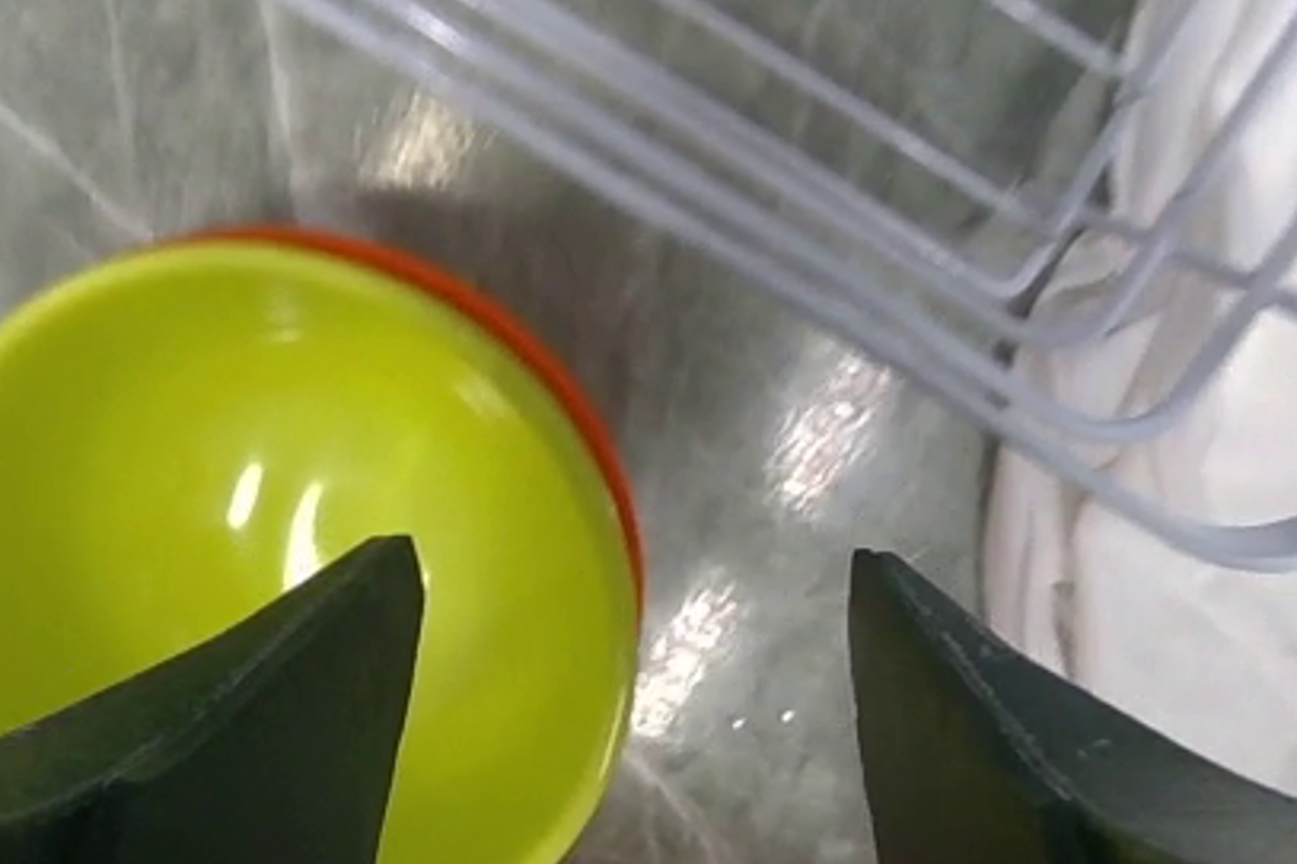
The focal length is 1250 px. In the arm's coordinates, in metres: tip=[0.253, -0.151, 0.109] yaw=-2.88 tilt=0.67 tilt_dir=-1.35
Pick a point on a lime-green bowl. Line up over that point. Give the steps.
Lime-green bowl: pixel (208, 416)
Where the gripper would land: (635, 484)
Error right in the picture ~ -0.071 m
Error up in the picture ~ 0.006 m
Picture right, in the arm's axes = (cos(yaw), sin(yaw)) = (cos(-2.88), sin(-2.88)) = (-0.966, -0.259)
Picture up, in the arm's axes = (-sin(yaw), cos(yaw)) = (0.259, -0.966)
Move = error right * picture right + error up * picture up = -0.071 * (-0.966, -0.259) + 0.006 * (0.259, -0.966) = (0.070, 0.013) m
Goal = tip + move = (0.253, -0.151) + (0.070, 0.013) = (0.323, -0.138) m
Length of the move = sqrt(0.070**2 + 0.013**2) = 0.071 m
Lined up before the move (within 0.02 m)? 0.071 >= 0.02, so no
